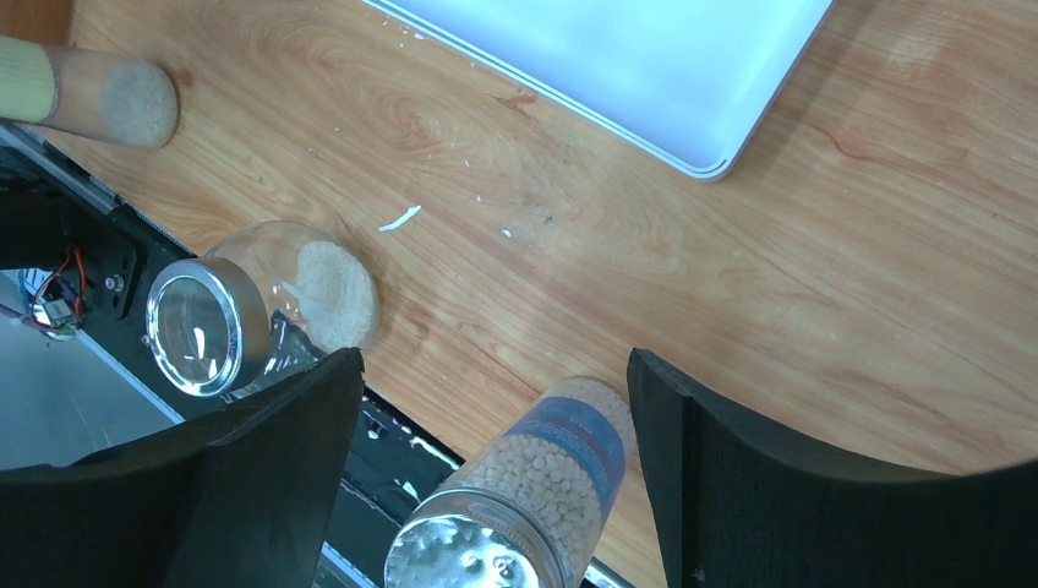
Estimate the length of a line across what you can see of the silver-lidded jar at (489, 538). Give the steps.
Actual span ≈ 4.8 cm
Edge pixels: (395, 538), (548, 538)
Apparent span = 548 − 395 = 153 px
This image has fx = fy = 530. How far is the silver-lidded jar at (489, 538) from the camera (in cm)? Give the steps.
Distance = focal length × actual span ÷ apparent span = 530 × 4.8 ÷ 153 = 16.6 cm
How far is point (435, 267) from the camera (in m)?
0.319
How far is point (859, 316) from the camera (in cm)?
23.8
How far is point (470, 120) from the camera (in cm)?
29.9
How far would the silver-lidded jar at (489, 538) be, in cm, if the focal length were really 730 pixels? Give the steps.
Distance = focal length × actual span ÷ apparent span = 730 × 4.8 ÷ 153 = 22.9 cm
